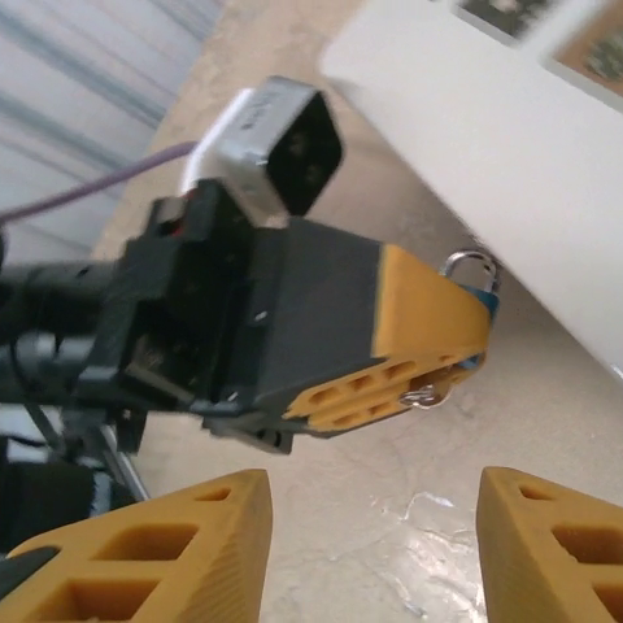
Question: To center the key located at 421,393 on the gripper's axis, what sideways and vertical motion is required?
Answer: Right by 1.5 cm, down by 2.8 cm

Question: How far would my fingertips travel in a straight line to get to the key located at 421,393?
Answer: About 7.6 cm

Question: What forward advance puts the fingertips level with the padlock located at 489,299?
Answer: About 8.8 cm

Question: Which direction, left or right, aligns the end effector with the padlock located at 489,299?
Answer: Right

